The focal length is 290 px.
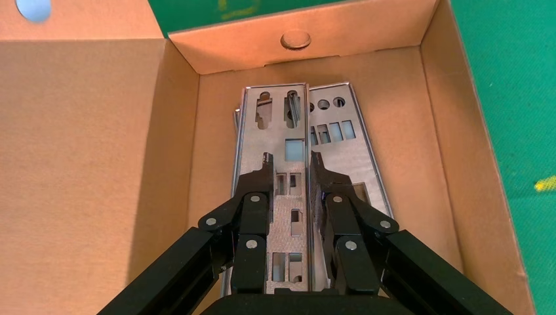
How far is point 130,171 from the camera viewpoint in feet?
0.538

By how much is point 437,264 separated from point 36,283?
0.190 m

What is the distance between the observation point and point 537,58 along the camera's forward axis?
0.657 ft

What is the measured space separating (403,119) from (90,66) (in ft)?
0.715

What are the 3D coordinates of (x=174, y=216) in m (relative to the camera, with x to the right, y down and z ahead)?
(-0.070, 0.037, 0.191)

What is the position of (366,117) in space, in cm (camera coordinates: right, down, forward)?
(6.3, -3.2, 20.7)

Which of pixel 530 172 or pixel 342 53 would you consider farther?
pixel 342 53

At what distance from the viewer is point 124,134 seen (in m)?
0.172

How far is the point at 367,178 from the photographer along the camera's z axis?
0.607 ft

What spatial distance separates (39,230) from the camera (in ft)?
0.516

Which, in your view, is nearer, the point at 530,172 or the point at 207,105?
the point at 530,172

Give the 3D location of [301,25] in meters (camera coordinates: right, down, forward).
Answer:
(0.015, -0.092, 0.193)

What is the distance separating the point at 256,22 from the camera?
188 millimetres

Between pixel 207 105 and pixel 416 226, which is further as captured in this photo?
pixel 207 105

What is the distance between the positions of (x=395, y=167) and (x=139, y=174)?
0.162 metres

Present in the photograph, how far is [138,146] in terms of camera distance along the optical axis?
16.9 centimetres

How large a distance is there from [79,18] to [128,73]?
0.050 metres

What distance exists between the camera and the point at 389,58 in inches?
8.61

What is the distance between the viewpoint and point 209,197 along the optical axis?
0.208 meters

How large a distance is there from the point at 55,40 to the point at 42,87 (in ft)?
0.122

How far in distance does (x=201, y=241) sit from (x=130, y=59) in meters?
0.150
